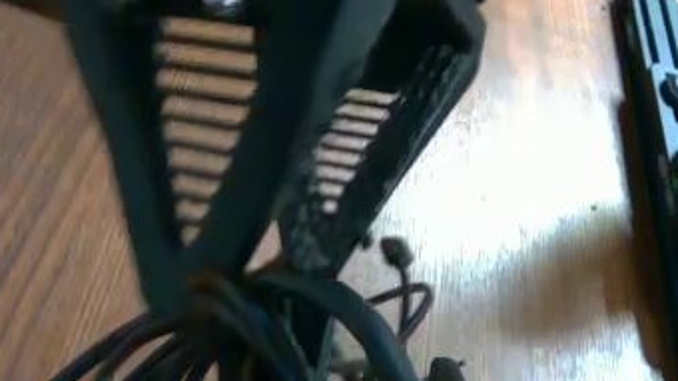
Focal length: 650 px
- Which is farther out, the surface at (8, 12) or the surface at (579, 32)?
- The surface at (579, 32)
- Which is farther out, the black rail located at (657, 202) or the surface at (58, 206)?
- The black rail located at (657, 202)
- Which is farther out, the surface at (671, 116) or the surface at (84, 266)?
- The surface at (671, 116)
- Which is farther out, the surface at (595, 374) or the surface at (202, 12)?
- The surface at (595, 374)
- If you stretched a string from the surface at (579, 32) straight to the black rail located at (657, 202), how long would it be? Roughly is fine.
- 15 centimetres
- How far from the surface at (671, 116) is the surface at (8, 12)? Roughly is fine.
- 40 centimetres
